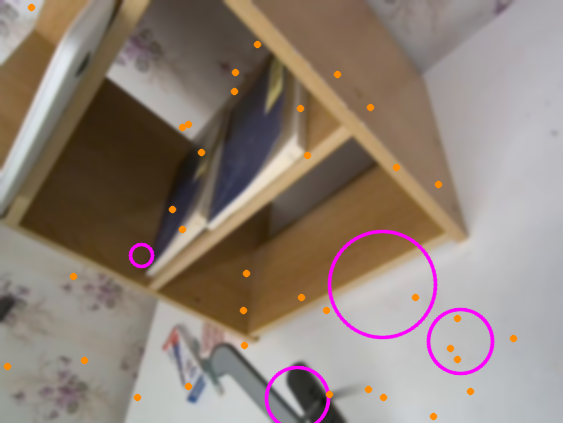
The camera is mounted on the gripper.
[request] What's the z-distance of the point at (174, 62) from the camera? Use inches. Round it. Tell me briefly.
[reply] I'd estimate 25 in.
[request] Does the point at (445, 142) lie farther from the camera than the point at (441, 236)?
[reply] yes
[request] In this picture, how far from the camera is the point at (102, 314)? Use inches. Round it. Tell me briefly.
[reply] Somewhere near 34 in.
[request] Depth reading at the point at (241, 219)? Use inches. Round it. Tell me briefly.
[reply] 15 in or so.
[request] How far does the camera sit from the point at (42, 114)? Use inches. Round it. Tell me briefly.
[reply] Looks like 9 in.
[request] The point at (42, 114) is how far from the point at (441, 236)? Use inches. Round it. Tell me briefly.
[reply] Roughly 13 in.
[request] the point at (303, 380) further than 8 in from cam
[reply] yes
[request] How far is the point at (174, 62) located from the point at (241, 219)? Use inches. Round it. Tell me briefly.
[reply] 15 in or so.
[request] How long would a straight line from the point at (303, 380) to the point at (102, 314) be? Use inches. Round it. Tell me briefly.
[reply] ~24 in
